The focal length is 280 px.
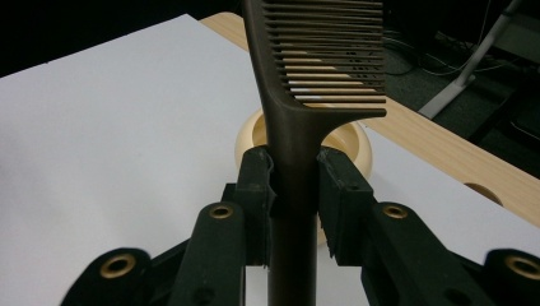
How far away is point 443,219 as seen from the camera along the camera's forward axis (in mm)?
267

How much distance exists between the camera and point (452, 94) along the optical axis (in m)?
1.368

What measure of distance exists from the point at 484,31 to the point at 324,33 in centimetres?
177.0

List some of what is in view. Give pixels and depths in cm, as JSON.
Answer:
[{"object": "holder", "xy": [251, 135], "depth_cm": 19.9}, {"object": "comb", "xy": [319, 58], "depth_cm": 9.5}]

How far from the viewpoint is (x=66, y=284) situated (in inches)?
8.84

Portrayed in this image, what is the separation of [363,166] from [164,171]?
0.680 ft

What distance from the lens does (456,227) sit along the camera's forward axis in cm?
26.2

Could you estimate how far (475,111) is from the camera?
1340 mm

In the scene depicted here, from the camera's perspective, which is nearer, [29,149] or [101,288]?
[101,288]

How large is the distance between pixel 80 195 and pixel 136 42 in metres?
0.286

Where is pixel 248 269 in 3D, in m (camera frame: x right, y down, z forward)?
(-0.017, 0.100, 0.235)

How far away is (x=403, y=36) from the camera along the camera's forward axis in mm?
1689

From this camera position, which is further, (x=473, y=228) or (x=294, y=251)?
(x=473, y=228)

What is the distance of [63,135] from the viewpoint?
324 mm

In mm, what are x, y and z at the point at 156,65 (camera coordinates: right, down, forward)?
(-171, -130, 415)

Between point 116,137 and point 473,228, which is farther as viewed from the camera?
point 116,137

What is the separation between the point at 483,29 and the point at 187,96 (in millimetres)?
1665

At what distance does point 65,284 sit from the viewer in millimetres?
224
